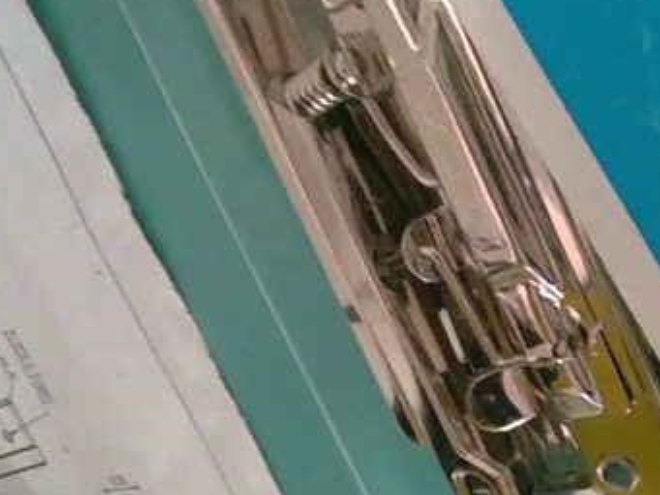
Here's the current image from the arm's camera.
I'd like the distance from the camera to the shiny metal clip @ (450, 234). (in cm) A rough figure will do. 10 centimetres
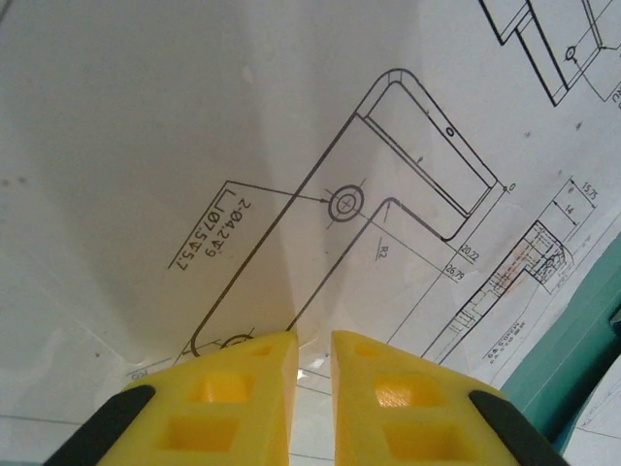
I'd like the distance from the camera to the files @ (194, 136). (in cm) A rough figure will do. 6 centimetres
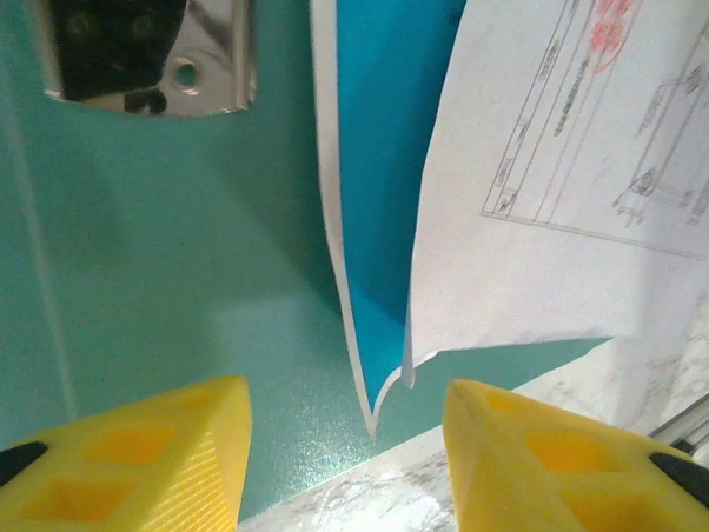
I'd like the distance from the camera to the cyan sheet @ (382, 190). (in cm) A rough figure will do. 10 centimetres
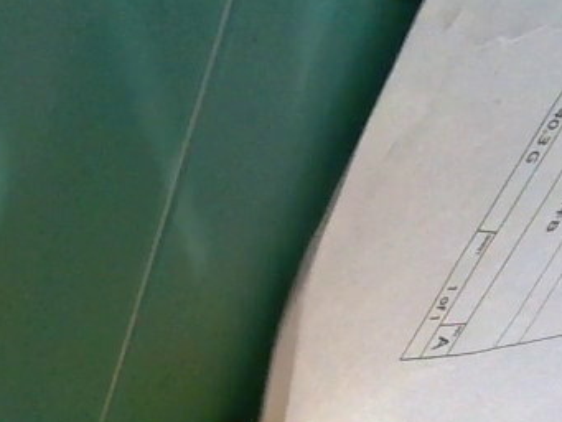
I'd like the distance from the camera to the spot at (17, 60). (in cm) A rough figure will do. 5 centimetres
